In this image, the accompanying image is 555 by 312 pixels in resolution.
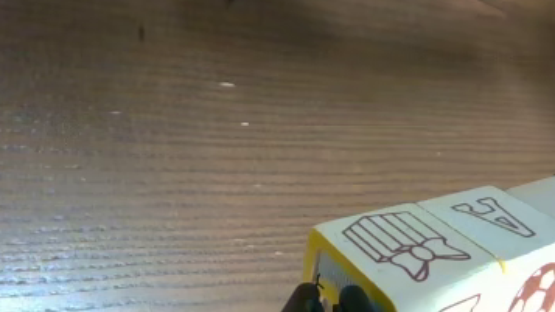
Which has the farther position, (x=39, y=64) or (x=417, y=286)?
(x=39, y=64)

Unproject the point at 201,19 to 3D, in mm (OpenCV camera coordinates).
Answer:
(-30, -55, 206)

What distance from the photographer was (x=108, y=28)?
0.192 metres

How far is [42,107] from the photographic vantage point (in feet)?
0.609

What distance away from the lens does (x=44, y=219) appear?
0.618 feet

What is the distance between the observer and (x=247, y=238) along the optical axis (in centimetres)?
22.0

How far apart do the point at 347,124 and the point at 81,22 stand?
0.119 meters

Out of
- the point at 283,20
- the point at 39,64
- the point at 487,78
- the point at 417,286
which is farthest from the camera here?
the point at 487,78

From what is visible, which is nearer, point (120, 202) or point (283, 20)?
point (120, 202)

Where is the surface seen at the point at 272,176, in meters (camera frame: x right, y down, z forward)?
(-0.001, 0.009, 0.223)

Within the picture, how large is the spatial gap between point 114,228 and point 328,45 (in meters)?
0.119

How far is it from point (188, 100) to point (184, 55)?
1.8 cm

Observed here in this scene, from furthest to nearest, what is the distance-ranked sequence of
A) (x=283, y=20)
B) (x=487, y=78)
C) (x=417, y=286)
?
(x=487, y=78), (x=283, y=20), (x=417, y=286)

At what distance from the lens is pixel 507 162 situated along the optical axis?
0.282 meters

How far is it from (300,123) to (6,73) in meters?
0.113

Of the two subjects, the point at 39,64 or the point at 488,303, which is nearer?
the point at 488,303

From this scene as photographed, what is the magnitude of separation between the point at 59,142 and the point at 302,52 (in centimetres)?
10.4

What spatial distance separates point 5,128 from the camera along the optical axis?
7.15 inches

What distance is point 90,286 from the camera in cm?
19.6

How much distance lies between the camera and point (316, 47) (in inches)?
8.96

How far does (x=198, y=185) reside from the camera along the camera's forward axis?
0.688 feet

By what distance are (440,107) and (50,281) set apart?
0.635 feet

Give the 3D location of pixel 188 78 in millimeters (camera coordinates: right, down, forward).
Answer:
(-35, -31, 205)
